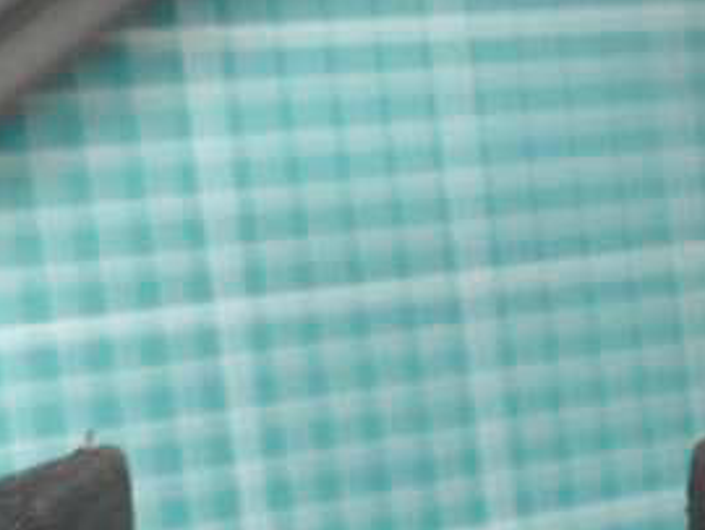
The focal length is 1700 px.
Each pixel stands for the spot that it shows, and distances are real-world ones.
The direct distance between the spot at pixel [353, 267] and the spot at pixel [661, 92] works out to 7.5 cm.
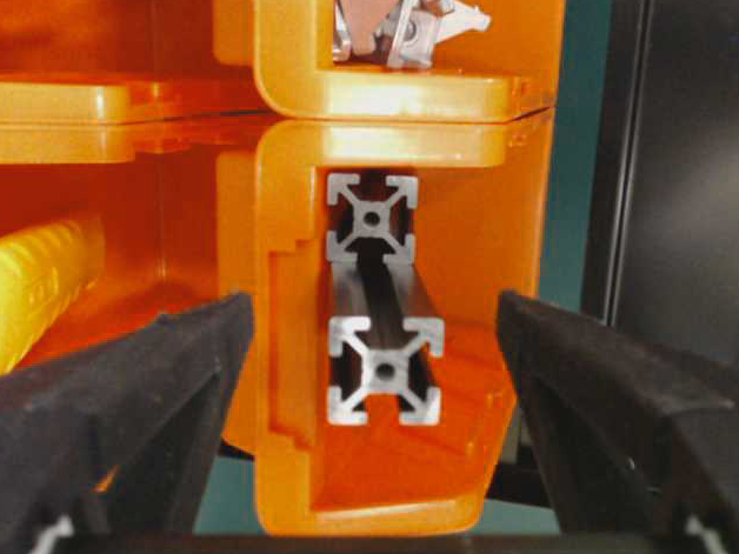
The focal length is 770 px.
The direct distance between the spot at pixel [245, 194] and the spot at pixel [418, 58] works out to 7.1 cm.
